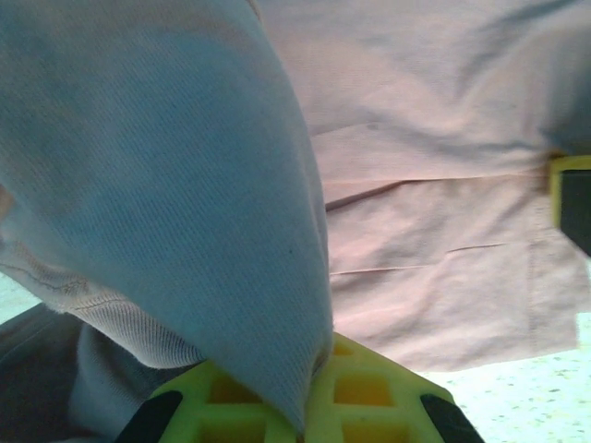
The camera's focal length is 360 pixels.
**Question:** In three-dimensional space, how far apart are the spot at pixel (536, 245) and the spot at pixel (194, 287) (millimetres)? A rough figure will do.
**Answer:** 236 millimetres

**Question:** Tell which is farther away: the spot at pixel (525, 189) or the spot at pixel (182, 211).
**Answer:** The spot at pixel (525, 189)

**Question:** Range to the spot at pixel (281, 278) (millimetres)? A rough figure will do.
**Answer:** 67 millimetres

